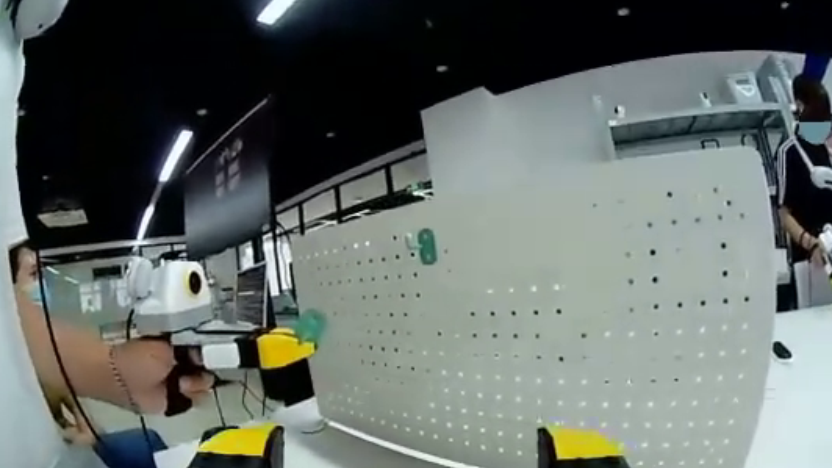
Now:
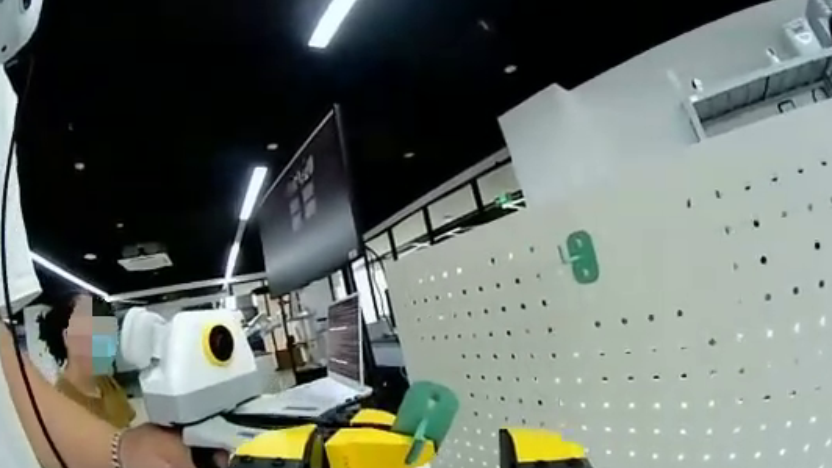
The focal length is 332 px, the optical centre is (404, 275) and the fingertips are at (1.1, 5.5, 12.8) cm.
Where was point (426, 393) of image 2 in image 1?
[310, 315]
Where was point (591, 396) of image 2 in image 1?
[468, 368]
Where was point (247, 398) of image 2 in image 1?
[205, 320]
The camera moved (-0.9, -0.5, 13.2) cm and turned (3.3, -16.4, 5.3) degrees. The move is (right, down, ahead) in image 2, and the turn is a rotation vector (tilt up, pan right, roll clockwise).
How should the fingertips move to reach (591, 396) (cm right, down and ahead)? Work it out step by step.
Match in image 1: (468, 368)
Lens distortion: too large to triangulate
Depth ≈ 25.4 cm
Right of the camera ≈ 17.1 cm
Down from the camera ≈ 11.1 cm
Offset = (right, down, depth) - fingertips = (17.1, 11.1, 25.4) - (1.1, 5.5, 12.8) = (16.0, 5.6, 12.6) cm
Between the fingers? no
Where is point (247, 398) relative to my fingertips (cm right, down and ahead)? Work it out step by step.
Match in image 1: (205, 320)
Lens distortion: too large to triangulate
Depth ≈ 18.4 cm
Right of the camera ≈ -10.0 cm
Down from the camera ≈ 7.8 cm
Offset = (right, down, depth) - fingertips = (-10.0, 7.8, 18.4) - (1.1, 5.5, 12.8) = (-11.1, 2.3, 5.6) cm
Between the fingers? no
